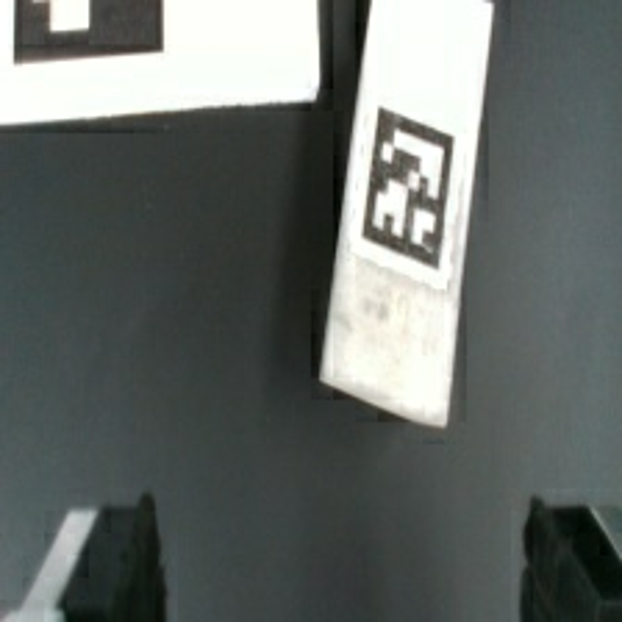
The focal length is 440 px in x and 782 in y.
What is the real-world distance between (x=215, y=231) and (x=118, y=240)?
0.098 ft

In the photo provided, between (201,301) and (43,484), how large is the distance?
2.17 inches

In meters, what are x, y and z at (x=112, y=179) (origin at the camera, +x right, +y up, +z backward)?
(-0.063, 0.022, -0.137)

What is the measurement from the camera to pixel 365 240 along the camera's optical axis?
0.352ft

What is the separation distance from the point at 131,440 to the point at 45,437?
0.025 metres

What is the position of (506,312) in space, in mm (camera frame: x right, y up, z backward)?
(60, -1, -138)

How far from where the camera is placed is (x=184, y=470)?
0.132 metres

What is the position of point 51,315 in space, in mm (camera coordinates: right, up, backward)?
(-80, -2, -134)

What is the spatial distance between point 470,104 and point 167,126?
9.0 cm

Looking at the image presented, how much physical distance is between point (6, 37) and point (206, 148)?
67 mm

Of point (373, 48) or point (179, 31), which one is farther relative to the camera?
point (179, 31)

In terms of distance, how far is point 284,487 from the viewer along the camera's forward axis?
132 millimetres

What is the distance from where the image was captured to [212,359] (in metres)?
0.134

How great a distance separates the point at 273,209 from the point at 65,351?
0.067 m

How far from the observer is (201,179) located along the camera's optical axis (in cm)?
13.8

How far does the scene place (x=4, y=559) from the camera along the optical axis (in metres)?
0.129

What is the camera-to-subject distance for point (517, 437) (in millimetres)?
135

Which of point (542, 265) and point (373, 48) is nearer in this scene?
point (373, 48)

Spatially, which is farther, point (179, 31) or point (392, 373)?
point (179, 31)

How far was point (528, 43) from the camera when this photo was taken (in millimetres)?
145

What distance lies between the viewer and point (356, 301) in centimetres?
10.6
